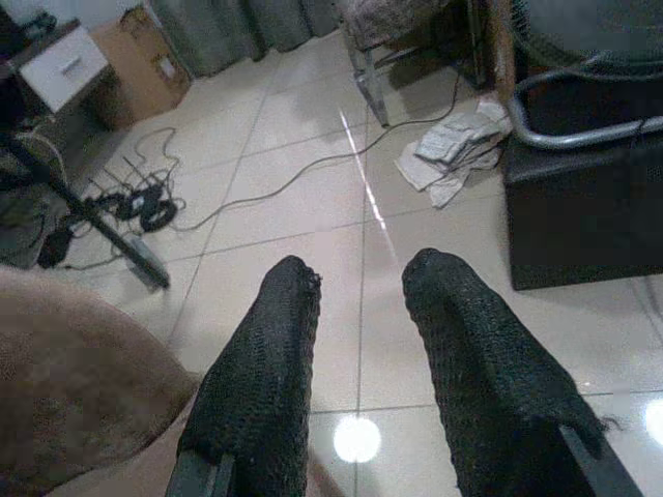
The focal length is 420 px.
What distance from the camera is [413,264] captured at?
4.08 inches

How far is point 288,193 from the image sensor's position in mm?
1425

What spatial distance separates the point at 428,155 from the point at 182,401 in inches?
36.21

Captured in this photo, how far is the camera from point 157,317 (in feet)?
4.077

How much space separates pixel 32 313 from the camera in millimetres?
434

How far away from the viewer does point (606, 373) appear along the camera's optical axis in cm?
73.7

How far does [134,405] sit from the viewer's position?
49.3 cm

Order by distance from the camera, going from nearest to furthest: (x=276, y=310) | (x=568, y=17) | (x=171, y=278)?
(x=276, y=310), (x=568, y=17), (x=171, y=278)

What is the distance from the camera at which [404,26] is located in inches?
49.32

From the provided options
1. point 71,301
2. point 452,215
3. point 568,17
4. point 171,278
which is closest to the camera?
point 71,301

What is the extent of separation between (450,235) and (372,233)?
0.690 ft

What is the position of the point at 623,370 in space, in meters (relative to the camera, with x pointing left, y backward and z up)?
(-0.500, -0.732, -0.212)

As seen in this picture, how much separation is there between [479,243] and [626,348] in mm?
364

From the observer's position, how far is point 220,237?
1.392 m

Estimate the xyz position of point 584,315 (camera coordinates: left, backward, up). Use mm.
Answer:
(-484, -817, -131)

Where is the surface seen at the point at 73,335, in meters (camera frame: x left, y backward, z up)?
(0.273, -0.443, -0.092)

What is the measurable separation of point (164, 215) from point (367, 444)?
1.142 metres

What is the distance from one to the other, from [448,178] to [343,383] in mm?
629

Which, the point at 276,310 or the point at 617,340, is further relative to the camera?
the point at 617,340

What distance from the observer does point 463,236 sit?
1043 mm

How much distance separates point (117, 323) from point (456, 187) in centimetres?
92.2

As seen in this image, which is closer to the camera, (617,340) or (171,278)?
(617,340)

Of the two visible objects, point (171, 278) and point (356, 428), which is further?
point (171, 278)
